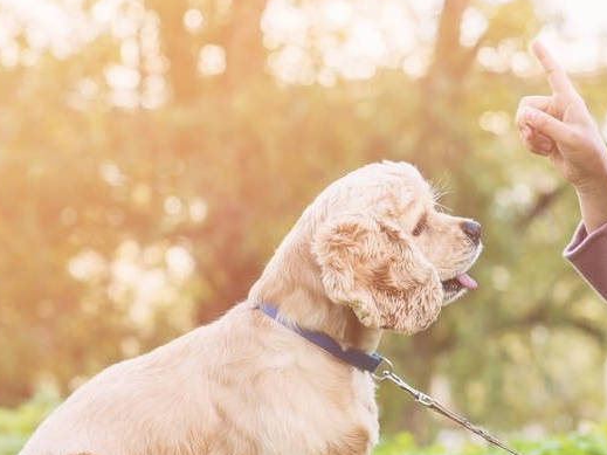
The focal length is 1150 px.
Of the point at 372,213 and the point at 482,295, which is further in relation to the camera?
the point at 482,295

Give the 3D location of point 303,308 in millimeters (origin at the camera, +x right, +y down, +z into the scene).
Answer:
(1, 270, 3869)

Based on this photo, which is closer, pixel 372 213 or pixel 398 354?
pixel 372 213

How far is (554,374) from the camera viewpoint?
12.7 meters

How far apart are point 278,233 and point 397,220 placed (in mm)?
7020

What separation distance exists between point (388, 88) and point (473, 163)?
1131mm

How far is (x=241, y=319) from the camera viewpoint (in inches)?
156

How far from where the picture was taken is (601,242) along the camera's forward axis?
3990 mm

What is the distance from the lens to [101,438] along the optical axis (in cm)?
375

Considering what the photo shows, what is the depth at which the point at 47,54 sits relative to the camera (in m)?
12.7

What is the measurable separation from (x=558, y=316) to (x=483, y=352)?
101cm

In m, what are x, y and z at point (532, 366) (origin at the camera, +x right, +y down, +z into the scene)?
(2.47, 1.51, 12.31)

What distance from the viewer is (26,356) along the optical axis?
1237cm

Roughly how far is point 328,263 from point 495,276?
26.0ft

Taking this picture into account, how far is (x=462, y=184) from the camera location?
11.0 metres

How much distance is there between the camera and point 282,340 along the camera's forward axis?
12.6 ft

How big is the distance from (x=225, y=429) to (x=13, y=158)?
28.2 feet

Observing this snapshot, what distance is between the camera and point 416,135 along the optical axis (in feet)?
36.1

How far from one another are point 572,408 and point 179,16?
6.29 meters

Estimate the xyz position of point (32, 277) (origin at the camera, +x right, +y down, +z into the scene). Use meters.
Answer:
(-2.74, 0.51, 12.01)
